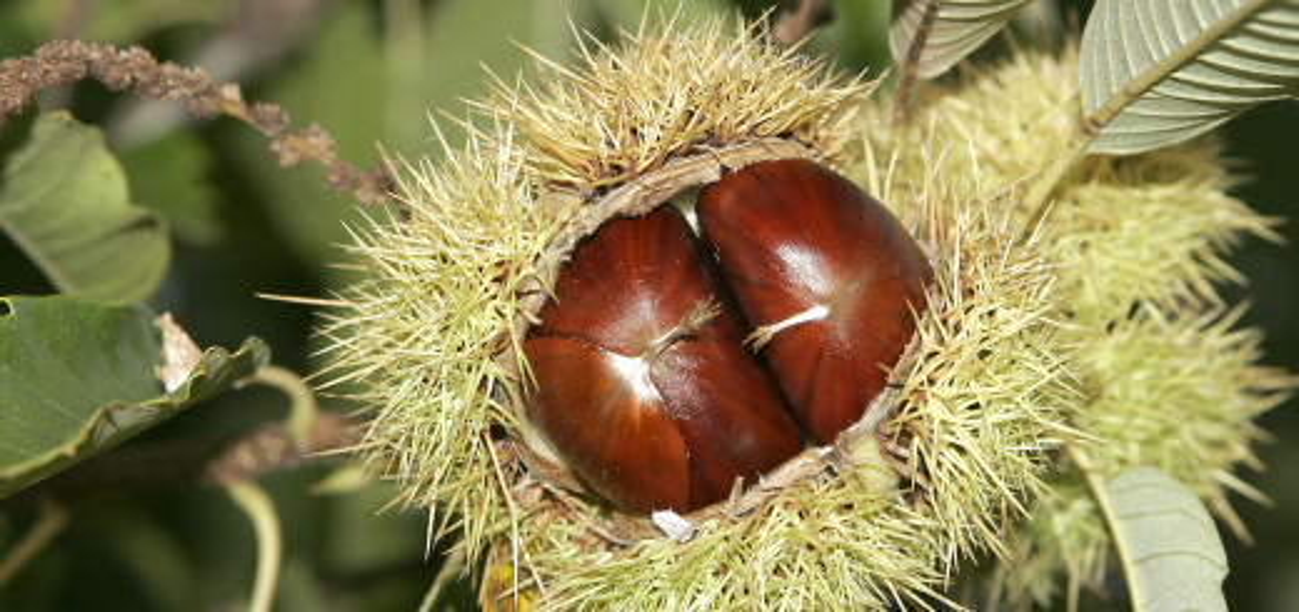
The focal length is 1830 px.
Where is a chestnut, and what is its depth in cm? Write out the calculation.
Location: (653, 373)
Edge pixels: (593, 236), (710, 503)
Apparent size = √((710 − 593)² + (503 − 236)²) = 292 px
Real size ≈ 2.9 cm
Distance = focal length × real size / apparent size = 1830 × 2.9 / 292 = 18.2 cm
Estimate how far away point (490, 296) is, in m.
0.181
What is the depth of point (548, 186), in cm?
18.7
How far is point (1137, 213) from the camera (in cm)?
20.5
